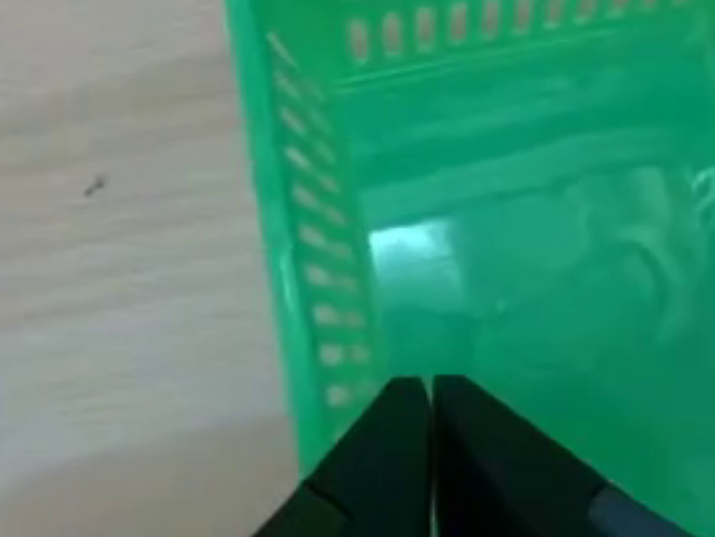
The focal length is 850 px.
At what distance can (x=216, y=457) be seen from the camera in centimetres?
19.2

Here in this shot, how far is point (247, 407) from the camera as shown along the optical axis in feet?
0.63

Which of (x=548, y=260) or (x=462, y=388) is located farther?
(x=548, y=260)

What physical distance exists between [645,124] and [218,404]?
0.384 feet

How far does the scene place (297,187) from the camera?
0.15 meters

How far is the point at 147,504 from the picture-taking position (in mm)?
191

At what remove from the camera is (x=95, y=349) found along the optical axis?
0.20 meters

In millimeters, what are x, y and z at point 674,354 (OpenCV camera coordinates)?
(71, 19, 189)

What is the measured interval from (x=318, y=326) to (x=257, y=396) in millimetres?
54

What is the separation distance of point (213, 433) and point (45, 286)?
5.3 centimetres

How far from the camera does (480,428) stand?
88mm

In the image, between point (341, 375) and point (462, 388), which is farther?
point (341, 375)

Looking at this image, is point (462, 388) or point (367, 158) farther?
point (367, 158)

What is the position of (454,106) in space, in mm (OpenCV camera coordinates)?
(22, -38, 197)

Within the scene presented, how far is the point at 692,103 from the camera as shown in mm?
194

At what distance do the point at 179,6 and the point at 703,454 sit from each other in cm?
15.9

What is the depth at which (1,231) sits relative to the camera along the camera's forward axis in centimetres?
20.0

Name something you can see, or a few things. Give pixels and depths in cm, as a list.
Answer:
- green basket (653, 237): 19.3 cm
